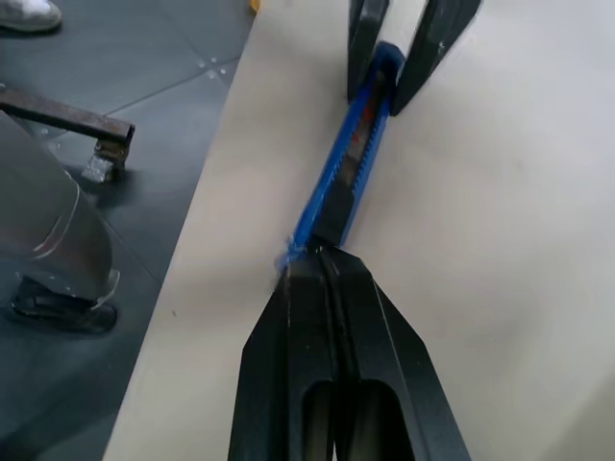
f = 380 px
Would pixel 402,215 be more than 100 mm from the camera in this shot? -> Yes
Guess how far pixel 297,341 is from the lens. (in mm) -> About 62 mm
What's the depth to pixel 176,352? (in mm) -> About 99 mm
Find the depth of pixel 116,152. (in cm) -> About 76.6 cm
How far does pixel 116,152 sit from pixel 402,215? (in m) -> About 0.774 m
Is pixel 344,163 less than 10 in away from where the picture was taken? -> Yes
